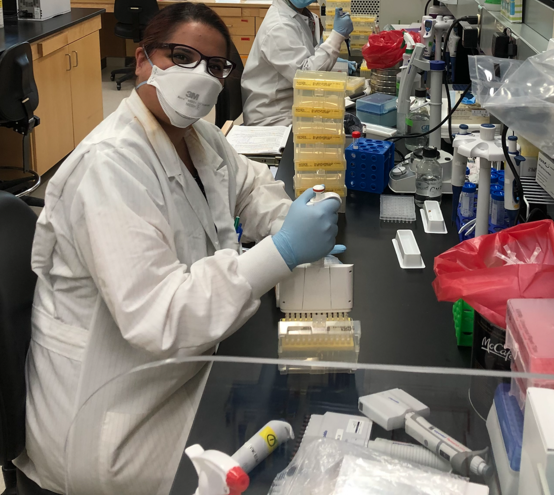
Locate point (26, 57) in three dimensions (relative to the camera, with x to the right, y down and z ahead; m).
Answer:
(-1.25, -0.95, 3.03)

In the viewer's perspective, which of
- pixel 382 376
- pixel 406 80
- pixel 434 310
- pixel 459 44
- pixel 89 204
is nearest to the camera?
pixel 382 376

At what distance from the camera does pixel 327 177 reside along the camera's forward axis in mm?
1708

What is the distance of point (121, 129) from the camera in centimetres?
120

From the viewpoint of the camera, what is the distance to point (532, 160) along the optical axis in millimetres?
1371

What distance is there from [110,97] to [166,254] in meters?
5.19

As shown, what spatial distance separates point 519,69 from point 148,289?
89 centimetres

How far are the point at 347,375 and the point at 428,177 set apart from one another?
1.14 metres

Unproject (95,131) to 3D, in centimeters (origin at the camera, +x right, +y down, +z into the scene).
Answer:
(-36, -23, 122)

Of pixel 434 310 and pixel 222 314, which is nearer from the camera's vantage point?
pixel 222 314

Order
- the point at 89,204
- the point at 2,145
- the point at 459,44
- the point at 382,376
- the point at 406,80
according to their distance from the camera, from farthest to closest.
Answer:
1. the point at 2,145
2. the point at 459,44
3. the point at 406,80
4. the point at 89,204
5. the point at 382,376

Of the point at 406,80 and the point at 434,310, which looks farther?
the point at 406,80

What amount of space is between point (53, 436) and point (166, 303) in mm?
381

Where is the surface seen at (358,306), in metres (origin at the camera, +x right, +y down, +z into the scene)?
(0.17, 0.12, 1.28)

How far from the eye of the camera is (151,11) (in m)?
5.59

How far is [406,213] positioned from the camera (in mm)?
1718

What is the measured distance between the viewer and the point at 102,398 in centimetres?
85

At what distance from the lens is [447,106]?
2.19 metres

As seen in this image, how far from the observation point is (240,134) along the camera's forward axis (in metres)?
2.36

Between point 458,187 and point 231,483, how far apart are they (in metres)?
1.11

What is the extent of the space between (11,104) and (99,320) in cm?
226

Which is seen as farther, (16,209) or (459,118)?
(459,118)

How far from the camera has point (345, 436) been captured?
742 millimetres
